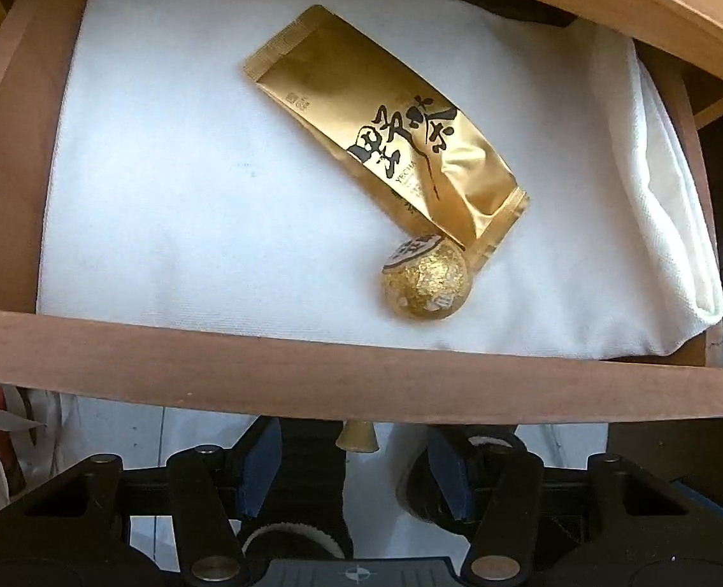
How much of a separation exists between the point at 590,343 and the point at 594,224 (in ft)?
0.205

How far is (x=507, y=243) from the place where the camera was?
0.236 metres

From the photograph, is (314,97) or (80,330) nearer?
(80,330)

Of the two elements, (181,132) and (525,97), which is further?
(525,97)

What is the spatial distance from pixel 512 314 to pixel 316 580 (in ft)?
0.639

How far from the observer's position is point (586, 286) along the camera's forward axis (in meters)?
0.222

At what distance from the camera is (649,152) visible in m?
0.191

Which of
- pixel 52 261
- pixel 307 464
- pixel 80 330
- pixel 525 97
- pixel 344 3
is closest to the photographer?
pixel 80 330

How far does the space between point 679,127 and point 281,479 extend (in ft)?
1.447

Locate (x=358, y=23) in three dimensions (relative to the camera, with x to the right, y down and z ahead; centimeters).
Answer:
(-0.1, -13.8, 21.5)

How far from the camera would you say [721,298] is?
165mm

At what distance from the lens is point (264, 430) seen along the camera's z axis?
0.397 feet

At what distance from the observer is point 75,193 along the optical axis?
18.6 cm

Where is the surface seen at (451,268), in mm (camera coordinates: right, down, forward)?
(40, -11, 207)

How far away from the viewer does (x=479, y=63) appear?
0.794 feet

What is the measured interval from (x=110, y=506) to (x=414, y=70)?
23.4cm

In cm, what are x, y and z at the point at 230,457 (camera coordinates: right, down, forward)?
(-3.0, 3.7, 10.0)

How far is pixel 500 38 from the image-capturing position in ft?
0.812

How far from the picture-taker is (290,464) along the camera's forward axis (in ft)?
1.484

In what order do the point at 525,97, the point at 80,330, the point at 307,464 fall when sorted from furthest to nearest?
the point at 307,464 → the point at 525,97 → the point at 80,330

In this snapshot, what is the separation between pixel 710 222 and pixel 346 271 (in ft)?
0.595

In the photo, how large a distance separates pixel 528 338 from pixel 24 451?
508 millimetres

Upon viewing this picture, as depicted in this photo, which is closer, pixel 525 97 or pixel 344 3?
pixel 344 3
